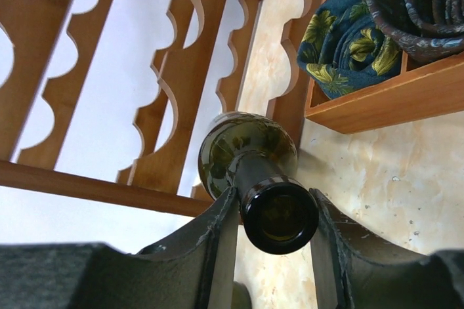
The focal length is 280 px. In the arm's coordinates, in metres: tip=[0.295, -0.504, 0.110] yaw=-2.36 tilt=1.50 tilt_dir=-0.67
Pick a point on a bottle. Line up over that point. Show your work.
Bottle: pixel (232, 144)
Spot straight below the gripper: (389, 226)
Error right in the image ≈ -0.030 m
Error up in the image ≈ 0.044 m
Image right, in the arm's axes = (cos(yaw), sin(yaw)) = (cos(-2.36), sin(-2.36)) = (-0.710, -0.704)
Image up, in the arm's axes = (-sin(yaw), cos(yaw)) = (0.704, -0.710)
Move = error right × image right + error up × image up = -0.030 × (-0.710, -0.704) + 0.044 × (0.704, -0.710) = (0.052, -0.010) m
New position = tip + move = (0.295, -0.504) + (0.052, -0.010) = (0.347, -0.514) m
Distance to move = √(0.052² + (-0.010)²) = 0.053 m
Lined up to begin with (within 0.02 m)? 0.053 ≥ 0.02, so no
